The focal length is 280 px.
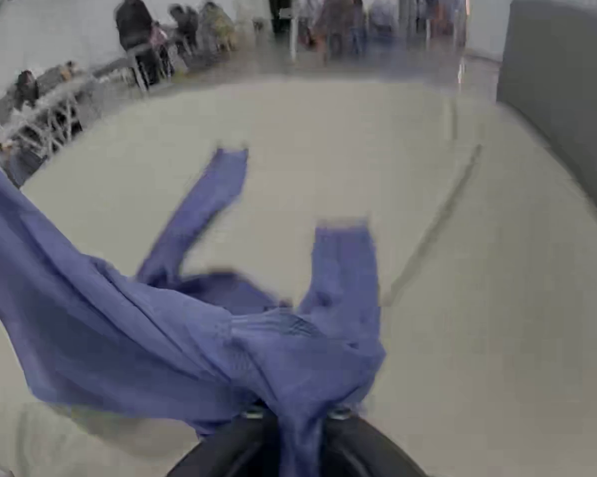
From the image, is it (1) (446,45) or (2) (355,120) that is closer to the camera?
(2) (355,120)

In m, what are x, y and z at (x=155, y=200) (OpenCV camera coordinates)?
(-0.301, -0.088, 0.554)

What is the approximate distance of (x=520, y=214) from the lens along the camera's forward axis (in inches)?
17.55

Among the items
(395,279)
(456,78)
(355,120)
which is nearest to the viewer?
(395,279)

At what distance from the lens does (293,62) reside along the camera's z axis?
3769 mm

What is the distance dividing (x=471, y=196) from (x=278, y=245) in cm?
38.3

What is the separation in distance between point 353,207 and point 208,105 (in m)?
0.80

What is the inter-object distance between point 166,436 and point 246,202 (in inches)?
15.62

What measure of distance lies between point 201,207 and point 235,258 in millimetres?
144

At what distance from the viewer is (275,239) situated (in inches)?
17.23

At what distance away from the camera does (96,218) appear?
1.785 feet

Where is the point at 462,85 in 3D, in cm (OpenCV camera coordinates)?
(211.7, -205.9, 300.0)

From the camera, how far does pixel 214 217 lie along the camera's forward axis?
1.556ft

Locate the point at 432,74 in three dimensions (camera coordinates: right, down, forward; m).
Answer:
(1.848, -2.351, 3.310)

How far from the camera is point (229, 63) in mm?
4431

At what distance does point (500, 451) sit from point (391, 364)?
175 mm

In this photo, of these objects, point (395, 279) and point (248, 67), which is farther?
point (248, 67)

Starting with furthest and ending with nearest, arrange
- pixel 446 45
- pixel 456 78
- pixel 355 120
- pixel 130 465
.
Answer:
pixel 446 45
pixel 456 78
pixel 355 120
pixel 130 465

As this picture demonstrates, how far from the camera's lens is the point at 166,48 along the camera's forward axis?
368.3 cm

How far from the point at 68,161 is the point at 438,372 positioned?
4.359 feet

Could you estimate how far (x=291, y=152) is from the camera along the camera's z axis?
62.5cm

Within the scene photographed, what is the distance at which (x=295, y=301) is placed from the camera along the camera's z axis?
357 mm
